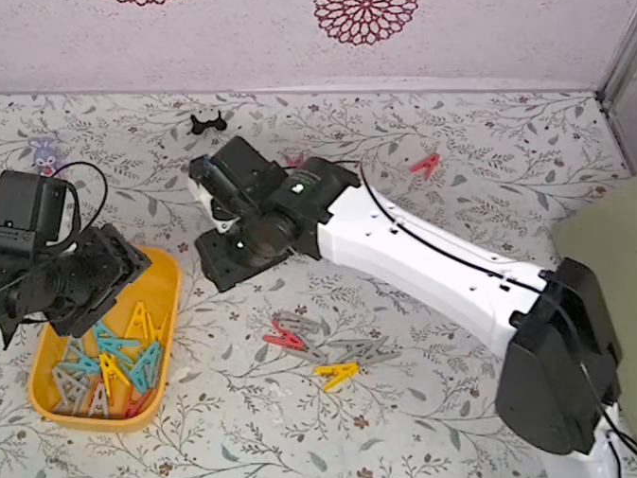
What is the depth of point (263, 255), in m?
0.72
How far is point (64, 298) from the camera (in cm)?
66.1
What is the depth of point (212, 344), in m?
0.95
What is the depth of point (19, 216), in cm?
60.4
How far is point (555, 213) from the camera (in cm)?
108.4
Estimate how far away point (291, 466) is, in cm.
84.7
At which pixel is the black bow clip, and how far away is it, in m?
(220, 123), 1.199 m
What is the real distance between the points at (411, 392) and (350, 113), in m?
0.49
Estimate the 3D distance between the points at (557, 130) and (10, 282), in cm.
97.8
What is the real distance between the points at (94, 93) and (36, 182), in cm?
66.8
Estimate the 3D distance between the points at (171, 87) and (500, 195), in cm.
58.9
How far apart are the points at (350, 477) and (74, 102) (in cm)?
75.4
